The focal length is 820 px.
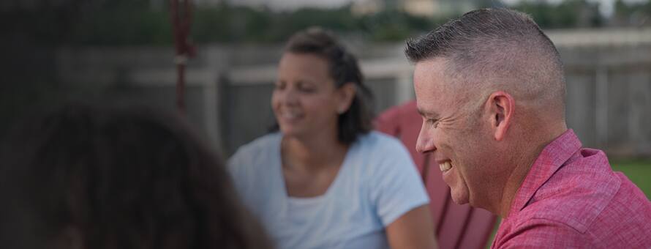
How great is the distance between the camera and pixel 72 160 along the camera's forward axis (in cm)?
111

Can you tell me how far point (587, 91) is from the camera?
28.4 feet

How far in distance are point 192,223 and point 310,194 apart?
183 cm

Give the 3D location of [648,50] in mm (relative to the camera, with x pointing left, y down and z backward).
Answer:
(-3343, -769, -8531)

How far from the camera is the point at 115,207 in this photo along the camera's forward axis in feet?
3.61

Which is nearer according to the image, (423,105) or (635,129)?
(423,105)

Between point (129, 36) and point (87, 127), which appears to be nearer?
point (87, 127)

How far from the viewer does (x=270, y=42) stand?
9812 mm

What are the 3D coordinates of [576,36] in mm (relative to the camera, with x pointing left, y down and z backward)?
(-2846, -990, -9336)

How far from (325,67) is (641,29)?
7176 mm

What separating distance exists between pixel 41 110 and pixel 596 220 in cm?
90

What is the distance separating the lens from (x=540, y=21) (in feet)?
28.0

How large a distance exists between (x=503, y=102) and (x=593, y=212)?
25 cm

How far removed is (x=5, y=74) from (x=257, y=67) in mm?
2864

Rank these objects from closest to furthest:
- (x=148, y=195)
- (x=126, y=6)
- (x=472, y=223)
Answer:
1. (x=148, y=195)
2. (x=472, y=223)
3. (x=126, y=6)

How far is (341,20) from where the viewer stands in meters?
9.84

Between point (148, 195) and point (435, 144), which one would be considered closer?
point (148, 195)

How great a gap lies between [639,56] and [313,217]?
21.5ft

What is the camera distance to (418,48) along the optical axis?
1.59 metres

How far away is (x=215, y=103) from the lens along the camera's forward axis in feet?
26.6

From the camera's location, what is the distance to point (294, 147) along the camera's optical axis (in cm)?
310

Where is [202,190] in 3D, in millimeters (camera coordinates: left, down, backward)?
(168, 89, -1126)

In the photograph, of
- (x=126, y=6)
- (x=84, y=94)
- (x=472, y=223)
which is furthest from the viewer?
(x=126, y=6)
